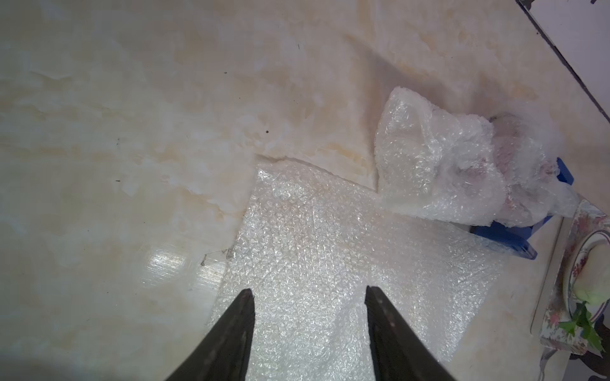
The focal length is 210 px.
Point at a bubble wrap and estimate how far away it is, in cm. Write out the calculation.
Location: (441, 180)
Edge pixels: (375, 145), (497, 170)
Span in the image = √((497 - 375)² + (170 - 145)²) = 125 px
True span ≈ 13.6 cm
Depth = focal length × true span / span in the image = 210 × 13.6 / 125 = 22.8 cm
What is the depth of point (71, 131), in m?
0.194
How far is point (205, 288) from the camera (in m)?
0.235
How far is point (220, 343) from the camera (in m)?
0.065
